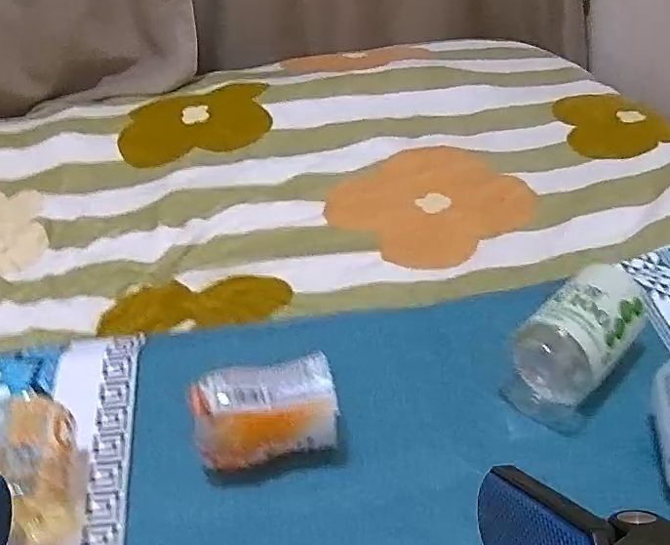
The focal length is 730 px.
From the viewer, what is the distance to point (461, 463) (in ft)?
1.434

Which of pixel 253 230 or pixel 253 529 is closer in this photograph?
pixel 253 529

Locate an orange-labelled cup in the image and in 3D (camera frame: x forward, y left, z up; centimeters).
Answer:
[266, 423], at (41.3, 3.9, -8.7)

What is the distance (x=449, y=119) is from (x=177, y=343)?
76.8 centimetres

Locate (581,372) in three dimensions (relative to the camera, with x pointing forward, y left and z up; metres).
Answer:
(0.438, -0.156, -0.061)

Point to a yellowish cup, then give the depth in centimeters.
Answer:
[37,467], 38.1 centimeters

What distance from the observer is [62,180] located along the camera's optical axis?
1.120 metres

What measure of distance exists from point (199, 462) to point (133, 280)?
519 mm

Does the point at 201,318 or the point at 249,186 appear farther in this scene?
the point at 249,186

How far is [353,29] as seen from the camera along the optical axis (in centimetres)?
153.2

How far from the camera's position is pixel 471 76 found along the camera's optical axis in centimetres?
130.8

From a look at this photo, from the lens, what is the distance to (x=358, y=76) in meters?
1.307

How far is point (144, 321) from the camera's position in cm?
85.6

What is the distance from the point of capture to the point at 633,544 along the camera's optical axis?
0.089m

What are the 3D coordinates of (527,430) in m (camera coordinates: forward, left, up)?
(0.453, -0.126, -0.100)

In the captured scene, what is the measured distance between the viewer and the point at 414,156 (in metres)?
1.085

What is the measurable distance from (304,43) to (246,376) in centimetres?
123.5

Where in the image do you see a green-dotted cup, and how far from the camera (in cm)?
[578, 332], 43.6 cm

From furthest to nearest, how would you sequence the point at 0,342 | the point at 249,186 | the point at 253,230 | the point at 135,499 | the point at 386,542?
the point at 249,186
the point at 253,230
the point at 0,342
the point at 135,499
the point at 386,542

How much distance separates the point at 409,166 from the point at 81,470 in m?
0.741
